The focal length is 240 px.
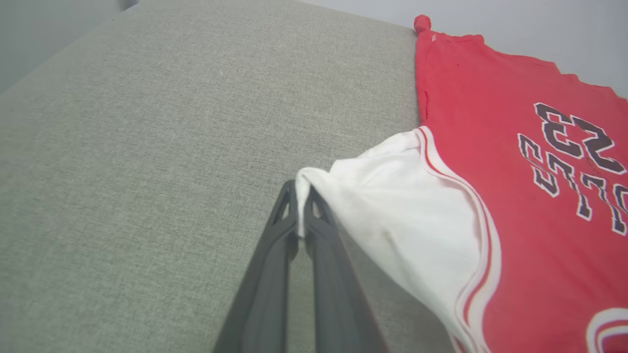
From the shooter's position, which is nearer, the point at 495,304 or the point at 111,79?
the point at 495,304

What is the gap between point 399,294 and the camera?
0.144 meters

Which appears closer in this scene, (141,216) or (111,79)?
(141,216)

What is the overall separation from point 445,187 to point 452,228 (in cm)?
3.0

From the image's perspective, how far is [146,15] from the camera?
0.290m

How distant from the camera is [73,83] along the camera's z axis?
0.665 feet

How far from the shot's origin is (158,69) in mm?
223

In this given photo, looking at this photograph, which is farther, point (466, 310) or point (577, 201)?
point (577, 201)

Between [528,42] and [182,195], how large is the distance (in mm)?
732

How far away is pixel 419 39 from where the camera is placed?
331 millimetres

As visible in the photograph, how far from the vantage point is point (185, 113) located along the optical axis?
0.195 m

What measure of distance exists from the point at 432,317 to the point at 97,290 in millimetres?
192

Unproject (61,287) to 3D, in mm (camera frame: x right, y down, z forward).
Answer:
(-139, 65, 123)

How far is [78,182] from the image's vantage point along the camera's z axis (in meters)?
0.154

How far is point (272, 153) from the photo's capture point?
0.183 m

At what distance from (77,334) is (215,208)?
93mm

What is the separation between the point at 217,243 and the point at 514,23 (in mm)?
695

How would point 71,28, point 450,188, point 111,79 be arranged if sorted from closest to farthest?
point 450,188, point 111,79, point 71,28

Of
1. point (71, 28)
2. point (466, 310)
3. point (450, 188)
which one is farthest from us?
point (71, 28)

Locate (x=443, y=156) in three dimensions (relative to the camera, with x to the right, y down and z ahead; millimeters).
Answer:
(107, -11, 195)

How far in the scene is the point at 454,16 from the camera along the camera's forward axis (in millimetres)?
501

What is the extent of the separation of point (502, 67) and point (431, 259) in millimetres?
318

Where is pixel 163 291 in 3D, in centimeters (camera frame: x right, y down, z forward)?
(-8.4, 7.0, 13.3)
